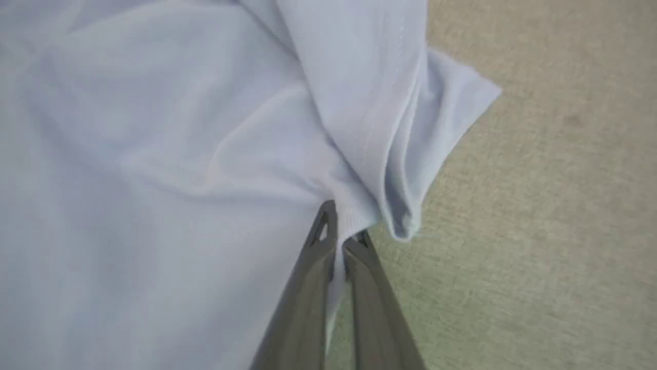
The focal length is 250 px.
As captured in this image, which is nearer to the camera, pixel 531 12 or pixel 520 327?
pixel 520 327

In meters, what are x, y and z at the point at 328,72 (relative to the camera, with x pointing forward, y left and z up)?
(0.117, 0.000, 0.052)

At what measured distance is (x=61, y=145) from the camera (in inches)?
4.74

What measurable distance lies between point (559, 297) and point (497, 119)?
0.268 ft

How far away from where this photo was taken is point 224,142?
118mm

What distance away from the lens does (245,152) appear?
0.382ft

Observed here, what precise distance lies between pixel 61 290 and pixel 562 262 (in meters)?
0.226

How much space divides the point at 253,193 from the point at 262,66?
0.219 feet

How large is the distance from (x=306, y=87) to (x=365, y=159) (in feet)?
0.159

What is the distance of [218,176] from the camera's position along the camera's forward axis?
114 mm

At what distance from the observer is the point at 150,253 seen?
0.369ft

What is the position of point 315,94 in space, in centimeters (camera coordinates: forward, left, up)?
(11.7, 0.6, 4.1)

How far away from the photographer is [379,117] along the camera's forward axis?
0.108 meters

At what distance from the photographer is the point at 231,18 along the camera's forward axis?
131 millimetres

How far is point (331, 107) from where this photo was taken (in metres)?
0.117

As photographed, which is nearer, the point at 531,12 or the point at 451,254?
the point at 451,254

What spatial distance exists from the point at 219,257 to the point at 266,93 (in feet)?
0.263

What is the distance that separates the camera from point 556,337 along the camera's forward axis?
0.100 m

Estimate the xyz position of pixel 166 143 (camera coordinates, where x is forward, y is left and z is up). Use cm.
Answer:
(11.8, 7.6, 1.9)
